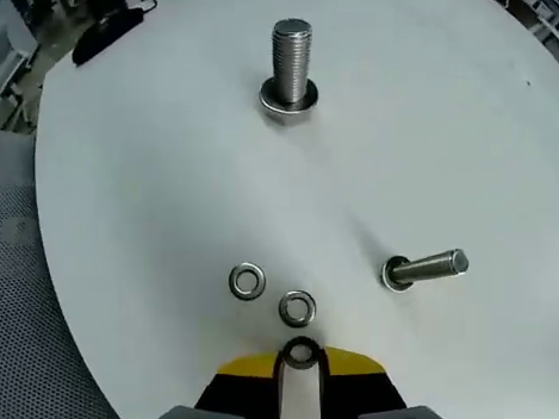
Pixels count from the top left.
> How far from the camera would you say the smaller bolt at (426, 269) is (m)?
about 0.087 meters
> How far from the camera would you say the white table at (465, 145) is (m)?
about 0.153 meters
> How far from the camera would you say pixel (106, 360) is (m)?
about 0.113 meters
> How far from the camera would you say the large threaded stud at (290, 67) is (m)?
about 0.120 meters
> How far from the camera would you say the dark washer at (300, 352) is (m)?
about 0.114 meters
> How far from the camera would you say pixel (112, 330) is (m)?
about 0.120 meters
